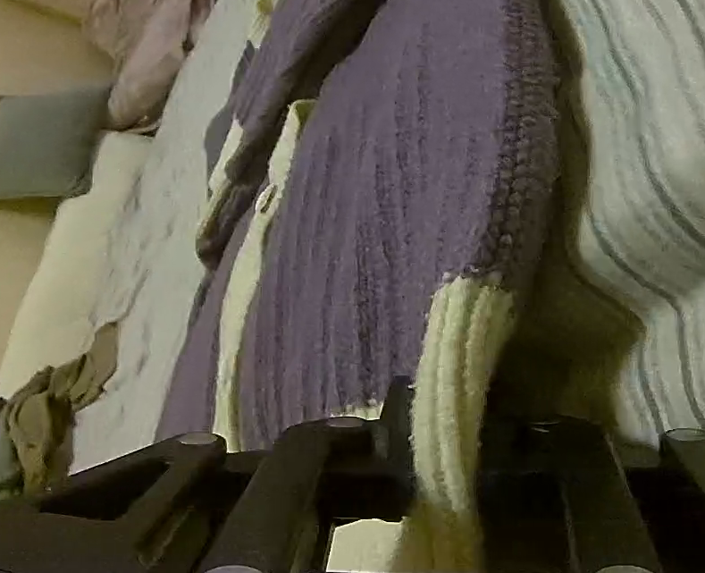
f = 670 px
Along the viewing direction, how far away is the spot at pixel (x=608, y=23)? [inches] No need to be exact. Format: JSON -> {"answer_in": 6}
What is the depth value of the spot at pixel (x=53, y=47)? [inches] No need to be exact. Format: JSON -> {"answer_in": 78}
Which one's further back, the spot at pixel (x=607, y=42) or the spot at pixel (x=6, y=305)? Format: JSON -> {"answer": "spot at pixel (x=6, y=305)"}
Is the camera closer to the spot at pixel (x=490, y=280) than to the spot at pixel (x=27, y=157)? Format: JSON -> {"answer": true}
If I drew a straight line from the spot at pixel (x=27, y=157) to the spot at pixel (x=607, y=42), how long would it be? [inches] No need to be exact. Format: JSON -> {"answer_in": 72}
